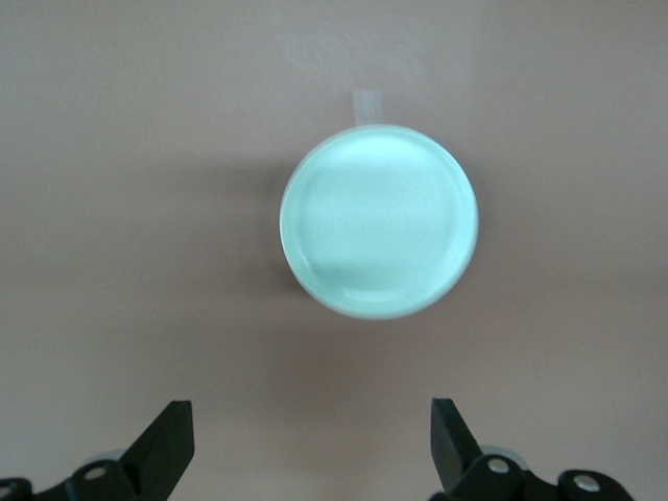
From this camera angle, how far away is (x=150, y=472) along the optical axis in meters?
0.12

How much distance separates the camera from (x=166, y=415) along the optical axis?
13.5cm

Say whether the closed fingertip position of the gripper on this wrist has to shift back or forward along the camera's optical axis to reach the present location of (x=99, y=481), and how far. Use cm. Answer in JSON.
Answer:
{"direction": "back", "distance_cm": 6.4}

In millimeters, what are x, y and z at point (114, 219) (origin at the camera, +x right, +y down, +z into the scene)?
(-218, -35, 393)

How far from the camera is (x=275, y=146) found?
373 mm

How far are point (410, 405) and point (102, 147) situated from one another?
1.376ft

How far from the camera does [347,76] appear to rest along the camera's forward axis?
35.3 centimetres

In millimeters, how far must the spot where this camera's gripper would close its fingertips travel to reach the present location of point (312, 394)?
313

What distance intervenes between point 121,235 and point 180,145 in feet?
0.36

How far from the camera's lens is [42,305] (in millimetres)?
423

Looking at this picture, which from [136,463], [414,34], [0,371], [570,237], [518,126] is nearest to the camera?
[136,463]

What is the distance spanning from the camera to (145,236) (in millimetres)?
400

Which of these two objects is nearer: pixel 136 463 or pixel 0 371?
pixel 136 463

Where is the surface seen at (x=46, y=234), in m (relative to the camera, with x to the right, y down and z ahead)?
(-0.288, -0.021, 0.397)

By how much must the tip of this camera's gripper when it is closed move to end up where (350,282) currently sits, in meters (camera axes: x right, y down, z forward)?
(0.024, -0.034, 0.253)

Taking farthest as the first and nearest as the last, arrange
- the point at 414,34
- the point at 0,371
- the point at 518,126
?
the point at 0,371 → the point at 518,126 → the point at 414,34

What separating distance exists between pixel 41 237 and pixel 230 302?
0.641 feet

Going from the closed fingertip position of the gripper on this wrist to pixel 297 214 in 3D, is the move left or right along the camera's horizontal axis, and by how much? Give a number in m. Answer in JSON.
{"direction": "left", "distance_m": 0.028}

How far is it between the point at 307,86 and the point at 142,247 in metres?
0.23

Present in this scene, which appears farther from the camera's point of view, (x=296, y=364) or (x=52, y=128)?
(x=296, y=364)

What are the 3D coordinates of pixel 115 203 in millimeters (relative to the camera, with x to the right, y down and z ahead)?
(-214, -50, 388)

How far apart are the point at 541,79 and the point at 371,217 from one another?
19.4cm

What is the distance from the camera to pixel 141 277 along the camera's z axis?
415 mm

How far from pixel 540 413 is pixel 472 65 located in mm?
396

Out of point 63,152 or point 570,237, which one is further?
point 570,237

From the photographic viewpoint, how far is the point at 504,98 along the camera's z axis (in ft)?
1.18

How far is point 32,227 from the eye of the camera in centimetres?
39.4
